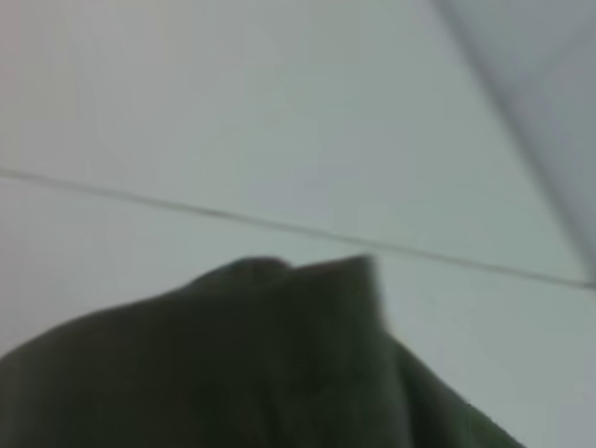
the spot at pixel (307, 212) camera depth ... 611 millimetres
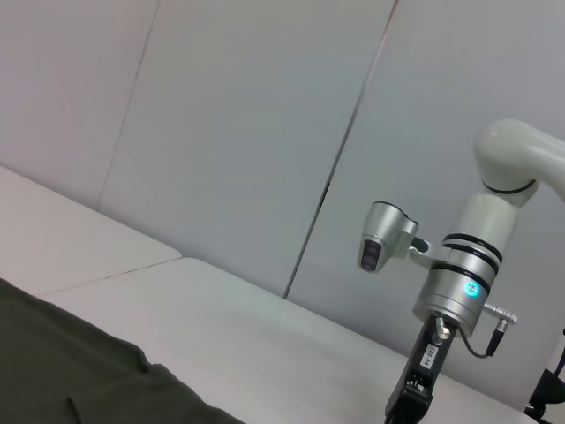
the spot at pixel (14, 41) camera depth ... 1011 millimetres
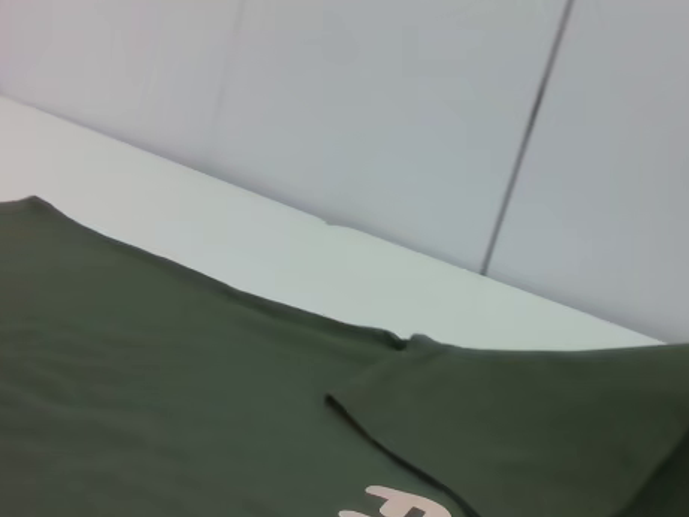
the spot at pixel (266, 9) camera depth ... 1091 millimetres
